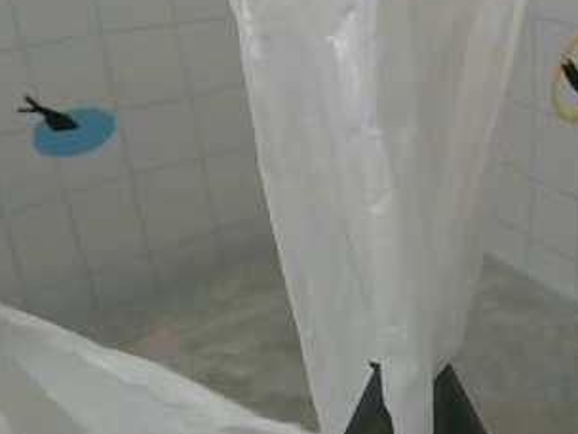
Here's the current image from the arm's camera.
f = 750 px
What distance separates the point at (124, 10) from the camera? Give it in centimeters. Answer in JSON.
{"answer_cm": 80.4}
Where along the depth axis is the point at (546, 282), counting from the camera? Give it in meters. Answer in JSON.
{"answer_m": 0.812}
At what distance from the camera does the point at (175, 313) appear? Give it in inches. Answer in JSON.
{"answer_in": 33.1}
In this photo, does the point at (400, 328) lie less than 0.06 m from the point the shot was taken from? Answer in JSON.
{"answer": false}
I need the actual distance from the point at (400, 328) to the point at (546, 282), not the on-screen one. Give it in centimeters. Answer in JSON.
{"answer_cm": 77.6}
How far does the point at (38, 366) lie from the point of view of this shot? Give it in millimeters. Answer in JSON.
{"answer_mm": 251}
